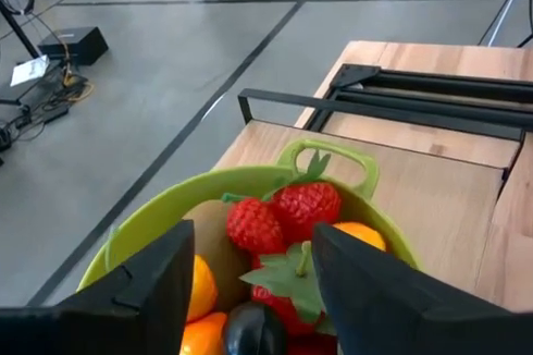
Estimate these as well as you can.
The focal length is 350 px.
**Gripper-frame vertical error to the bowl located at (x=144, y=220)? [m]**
down by 0.033

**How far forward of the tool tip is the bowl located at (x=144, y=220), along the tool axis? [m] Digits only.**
0.074

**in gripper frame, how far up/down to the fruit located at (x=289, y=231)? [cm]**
down by 2.0

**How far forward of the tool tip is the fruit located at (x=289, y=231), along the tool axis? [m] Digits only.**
0.039

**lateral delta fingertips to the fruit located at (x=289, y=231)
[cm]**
right by 1.9

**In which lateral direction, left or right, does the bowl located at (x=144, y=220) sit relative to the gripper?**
left

